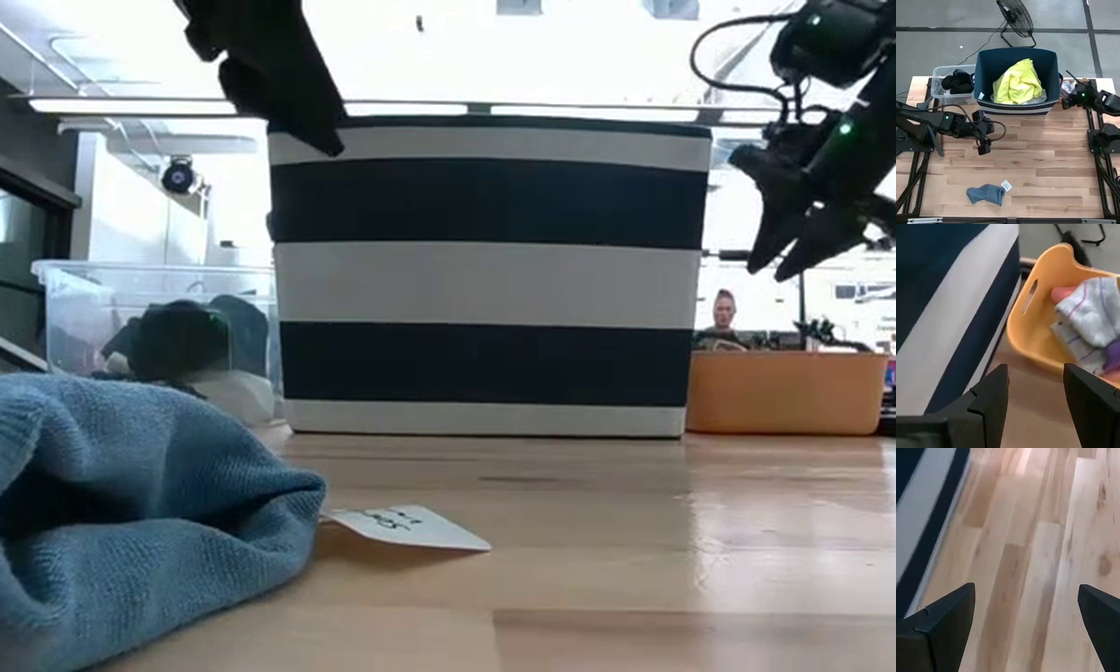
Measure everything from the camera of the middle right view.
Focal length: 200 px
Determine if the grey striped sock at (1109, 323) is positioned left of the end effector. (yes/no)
no
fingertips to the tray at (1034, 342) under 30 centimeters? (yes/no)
yes
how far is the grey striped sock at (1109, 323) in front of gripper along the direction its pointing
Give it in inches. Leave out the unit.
3.9
